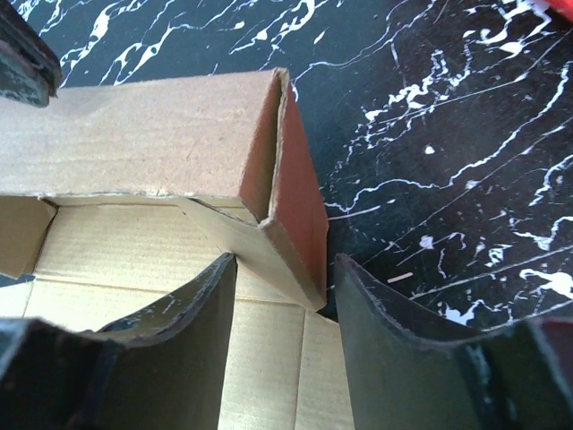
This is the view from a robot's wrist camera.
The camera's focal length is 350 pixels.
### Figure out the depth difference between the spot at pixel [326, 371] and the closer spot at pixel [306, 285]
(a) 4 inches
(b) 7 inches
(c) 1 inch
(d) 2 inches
(c)

